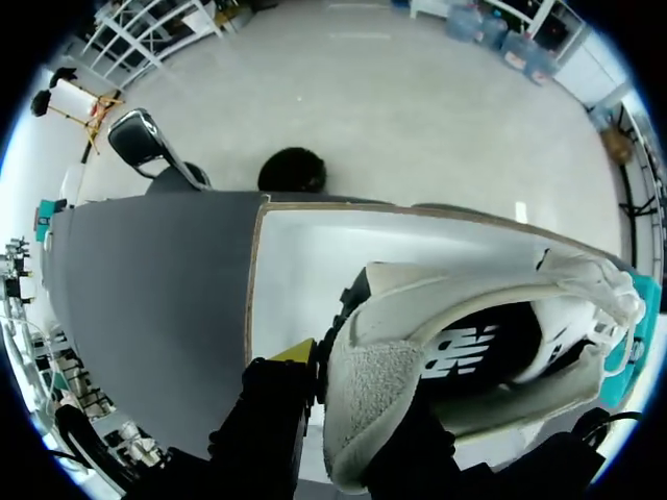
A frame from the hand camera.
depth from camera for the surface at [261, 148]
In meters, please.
1.110m
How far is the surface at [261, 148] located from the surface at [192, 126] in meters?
0.750m
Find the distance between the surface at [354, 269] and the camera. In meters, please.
0.245m
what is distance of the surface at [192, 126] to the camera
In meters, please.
1.195m
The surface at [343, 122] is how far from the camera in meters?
1.054m
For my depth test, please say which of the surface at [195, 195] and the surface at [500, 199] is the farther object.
the surface at [500, 199]
